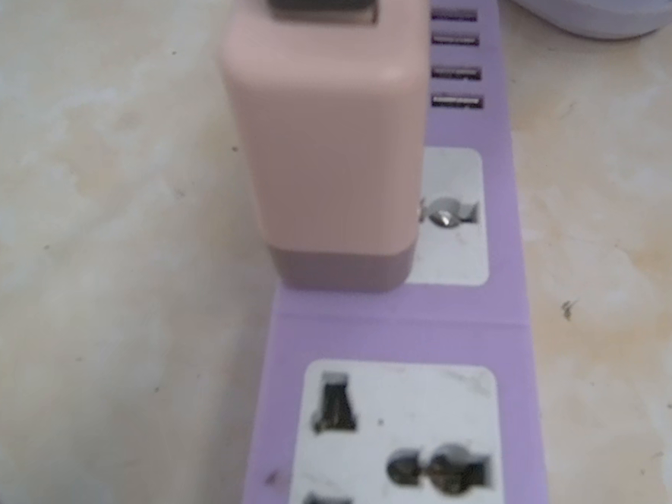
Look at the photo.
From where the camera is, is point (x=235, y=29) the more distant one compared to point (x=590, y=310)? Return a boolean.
False
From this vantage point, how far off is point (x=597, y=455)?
4.1 inches.
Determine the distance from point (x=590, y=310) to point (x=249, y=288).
3.3 inches.
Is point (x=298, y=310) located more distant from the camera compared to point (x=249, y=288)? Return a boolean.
False
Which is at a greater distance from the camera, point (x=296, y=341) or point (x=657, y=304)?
Point (x=657, y=304).
